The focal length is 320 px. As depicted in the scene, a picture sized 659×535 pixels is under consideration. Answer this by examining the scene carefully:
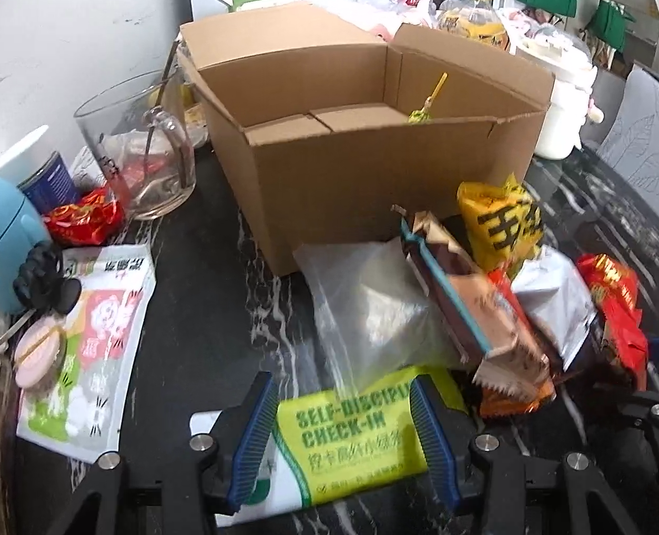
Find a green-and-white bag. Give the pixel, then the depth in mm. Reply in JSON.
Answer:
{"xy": [90, 352], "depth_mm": 153}

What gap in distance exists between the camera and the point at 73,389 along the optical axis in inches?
5.39

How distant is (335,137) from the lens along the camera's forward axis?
138 millimetres

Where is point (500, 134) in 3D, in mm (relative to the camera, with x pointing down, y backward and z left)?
(-90, -179, -110)

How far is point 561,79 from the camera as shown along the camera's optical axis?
0.735 feet

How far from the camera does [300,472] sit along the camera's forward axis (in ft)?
0.37

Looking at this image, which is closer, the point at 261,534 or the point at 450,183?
the point at 261,534

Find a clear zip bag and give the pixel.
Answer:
(384, 310)

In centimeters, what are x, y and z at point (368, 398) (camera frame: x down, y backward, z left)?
(5.8, -13.5, -1.7)

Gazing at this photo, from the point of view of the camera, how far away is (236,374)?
15.2 centimetres

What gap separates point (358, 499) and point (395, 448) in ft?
0.09

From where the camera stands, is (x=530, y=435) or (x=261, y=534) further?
(x=530, y=435)

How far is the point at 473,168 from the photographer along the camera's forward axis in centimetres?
19.5

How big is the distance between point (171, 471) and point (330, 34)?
437mm

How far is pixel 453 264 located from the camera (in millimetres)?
125

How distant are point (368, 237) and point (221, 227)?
0.11 m

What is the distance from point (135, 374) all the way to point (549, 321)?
227 millimetres

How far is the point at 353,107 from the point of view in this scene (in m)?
0.37

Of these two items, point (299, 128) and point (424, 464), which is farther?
point (299, 128)

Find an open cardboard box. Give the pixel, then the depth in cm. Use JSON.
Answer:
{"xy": [368, 178], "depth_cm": 16.5}

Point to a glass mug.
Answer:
(142, 152)
